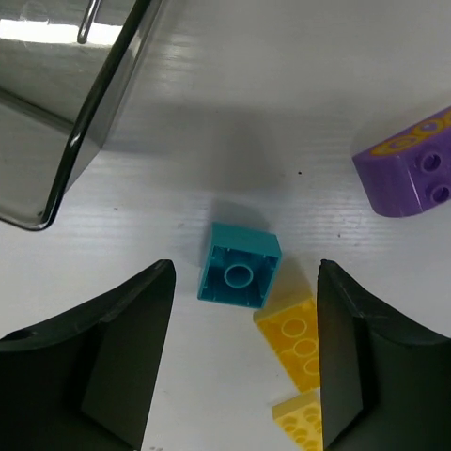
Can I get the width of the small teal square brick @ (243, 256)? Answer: about 3.1 cm
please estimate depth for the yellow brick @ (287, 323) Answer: about 18.2 cm
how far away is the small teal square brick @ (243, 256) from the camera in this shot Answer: about 16.6 cm
